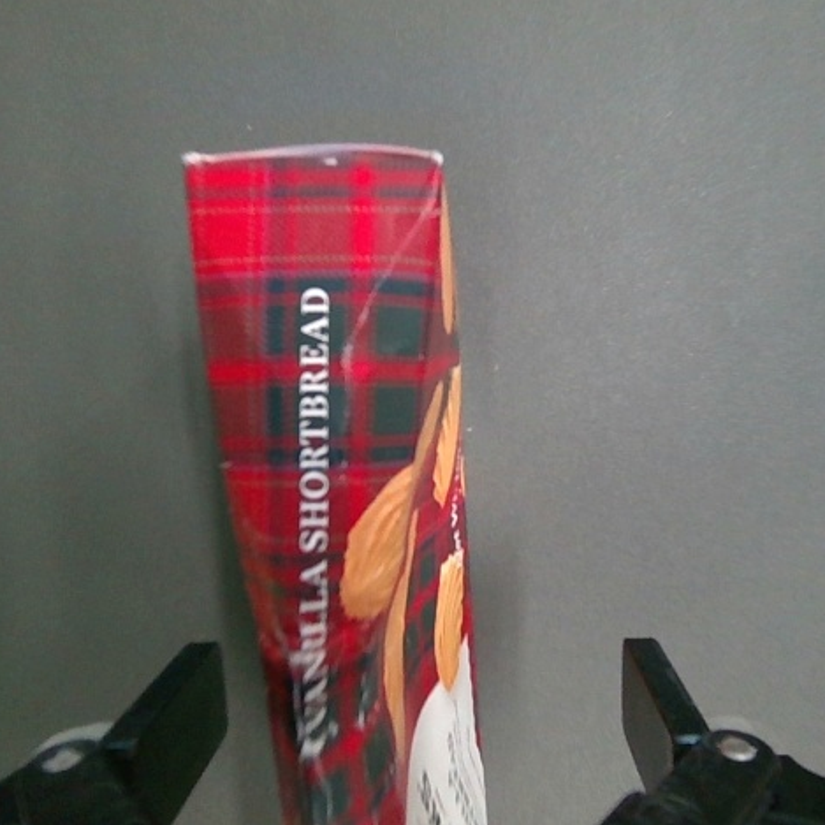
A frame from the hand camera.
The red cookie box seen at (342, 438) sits 7.7 cm from the gripper's fingertips.
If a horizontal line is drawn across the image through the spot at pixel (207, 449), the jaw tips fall below it.
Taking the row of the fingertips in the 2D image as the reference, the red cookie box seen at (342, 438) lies above it.
